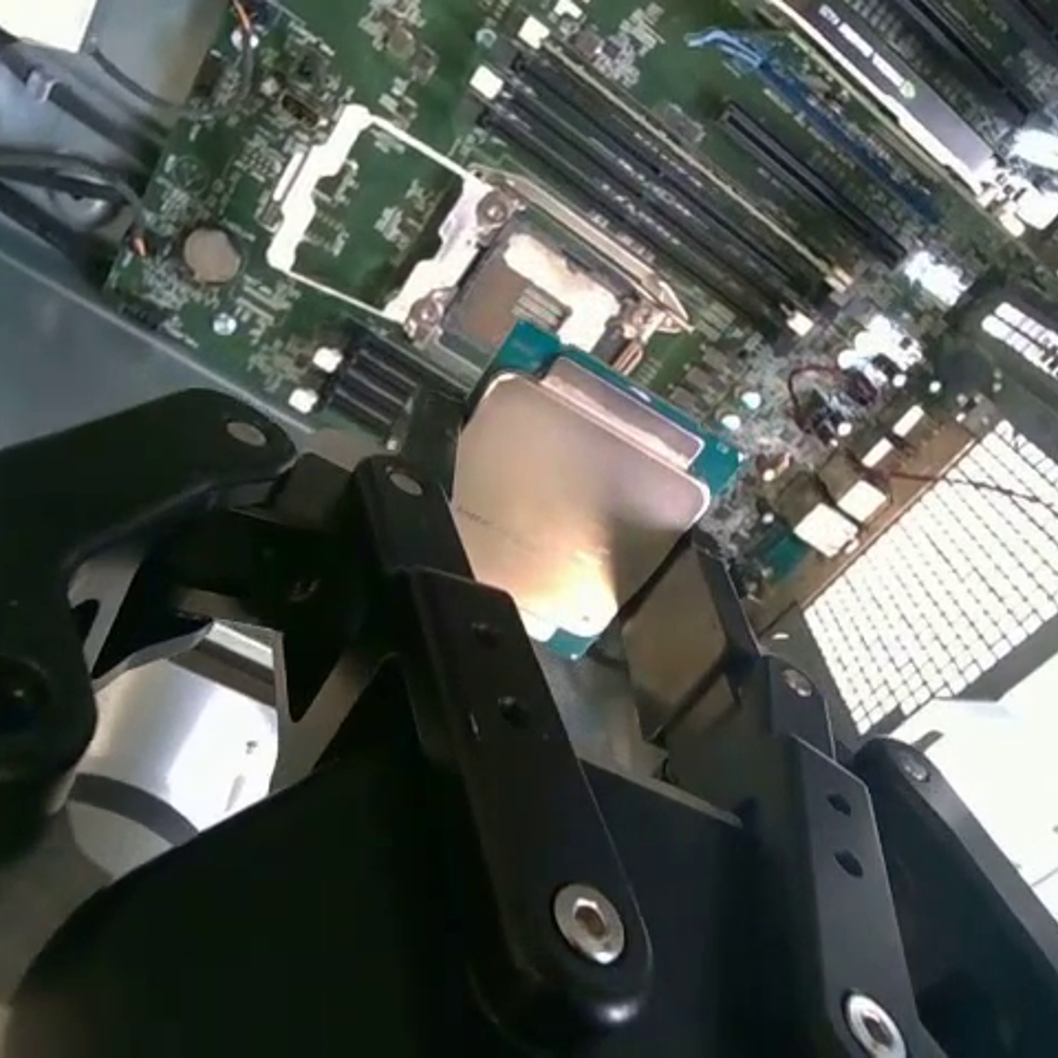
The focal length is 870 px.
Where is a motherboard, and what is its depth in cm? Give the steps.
Position in the image: (746, 203)
Opposite edges: (113, 274), (1054, 274)
Size in pixels = 1054 - 113 = 941 px
Real size: about 33.5 cm
Distance = focal length * real size / size in pixels = 870 * 33.5 / 941 = 31.0 cm
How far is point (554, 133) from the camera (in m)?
0.307
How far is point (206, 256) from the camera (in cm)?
32.5
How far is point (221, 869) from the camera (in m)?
0.063
